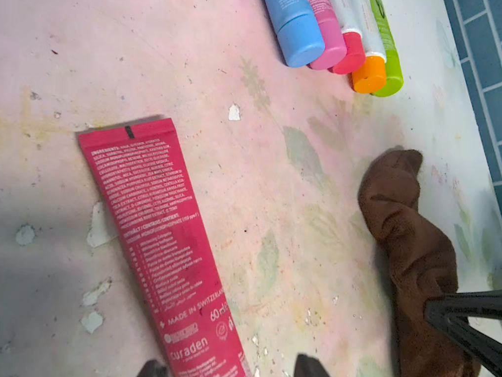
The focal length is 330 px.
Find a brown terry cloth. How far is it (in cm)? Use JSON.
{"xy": [437, 368], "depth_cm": 22.6}
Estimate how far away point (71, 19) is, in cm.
15.3
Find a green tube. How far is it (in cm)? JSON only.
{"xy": [394, 71], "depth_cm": 30.5}
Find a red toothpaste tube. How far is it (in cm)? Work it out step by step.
Location: (133, 155)
Edge pixels: (146, 301), (219, 278)
Apparent size = √((219 − 146)² + (301 − 278)²) = 77 px
Actual size ≈ 3.2 cm
Depth = focal length × actual size ÷ apparent size = 330 × 3.2 ÷ 77 = 13.7 cm
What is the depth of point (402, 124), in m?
0.36
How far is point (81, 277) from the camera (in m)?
0.13
